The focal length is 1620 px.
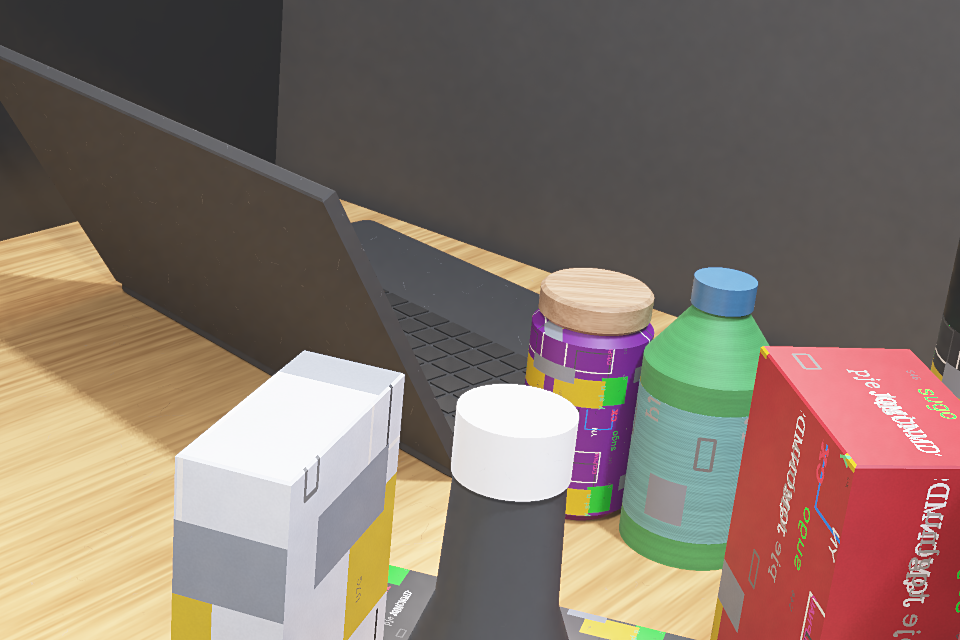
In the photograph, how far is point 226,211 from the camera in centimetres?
80.6

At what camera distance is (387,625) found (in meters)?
0.702

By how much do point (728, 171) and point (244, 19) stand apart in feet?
1.323

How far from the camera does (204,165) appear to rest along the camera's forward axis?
782 mm

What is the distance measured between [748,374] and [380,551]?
273 millimetres

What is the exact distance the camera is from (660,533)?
0.785 m

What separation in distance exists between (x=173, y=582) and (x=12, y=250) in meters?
0.671

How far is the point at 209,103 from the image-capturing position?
1.225 metres

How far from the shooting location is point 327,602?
497 millimetres

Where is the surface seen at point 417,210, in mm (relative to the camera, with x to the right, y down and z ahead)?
(-47, -83, 1226)

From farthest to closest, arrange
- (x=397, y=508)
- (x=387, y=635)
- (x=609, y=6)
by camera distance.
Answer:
(x=609, y=6) > (x=397, y=508) > (x=387, y=635)

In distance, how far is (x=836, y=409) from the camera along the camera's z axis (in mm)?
552

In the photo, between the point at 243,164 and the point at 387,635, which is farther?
the point at 243,164

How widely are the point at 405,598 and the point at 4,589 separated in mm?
177

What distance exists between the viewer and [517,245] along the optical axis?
1176 mm

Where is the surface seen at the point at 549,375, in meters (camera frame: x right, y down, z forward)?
(0.034, 0.027, 0.794)

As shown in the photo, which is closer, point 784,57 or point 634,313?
point 634,313

